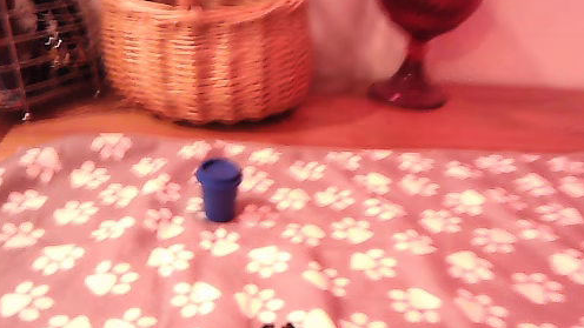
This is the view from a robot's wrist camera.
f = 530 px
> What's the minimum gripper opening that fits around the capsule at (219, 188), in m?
0.03 metres
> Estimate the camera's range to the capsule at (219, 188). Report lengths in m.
0.39 metres
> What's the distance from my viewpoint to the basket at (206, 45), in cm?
49 centimetres
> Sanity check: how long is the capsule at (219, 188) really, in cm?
5 centimetres
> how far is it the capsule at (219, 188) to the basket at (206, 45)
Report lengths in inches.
7 inches
